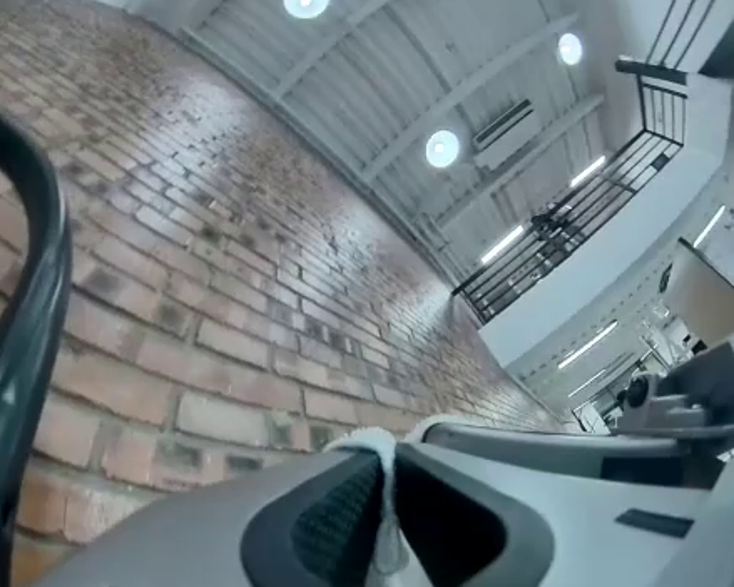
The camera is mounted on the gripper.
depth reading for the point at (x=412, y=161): 440 centimetres
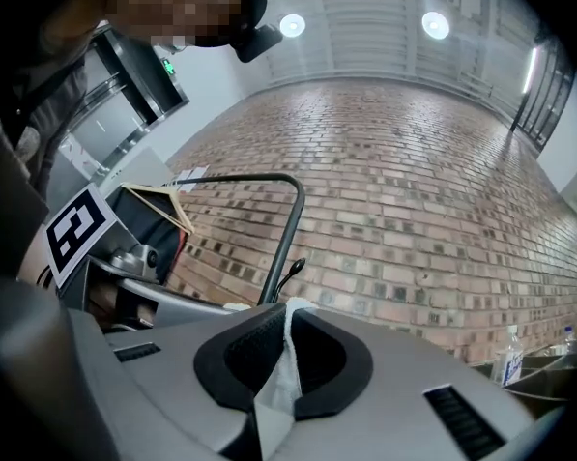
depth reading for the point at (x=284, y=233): 32 centimetres
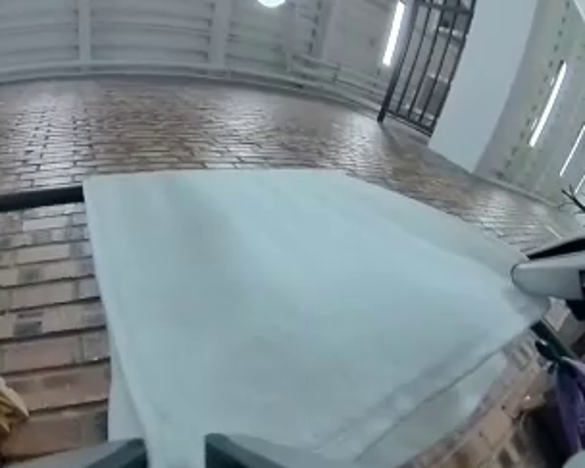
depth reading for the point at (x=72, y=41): 284 centimetres
